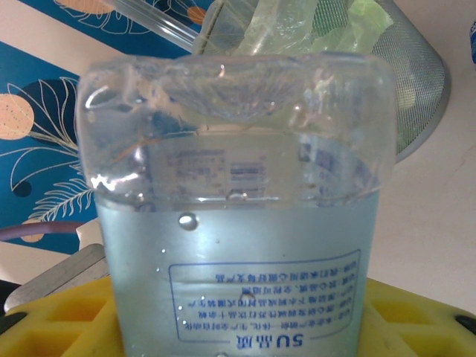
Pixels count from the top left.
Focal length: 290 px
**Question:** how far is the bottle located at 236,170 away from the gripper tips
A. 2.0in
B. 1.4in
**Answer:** A.

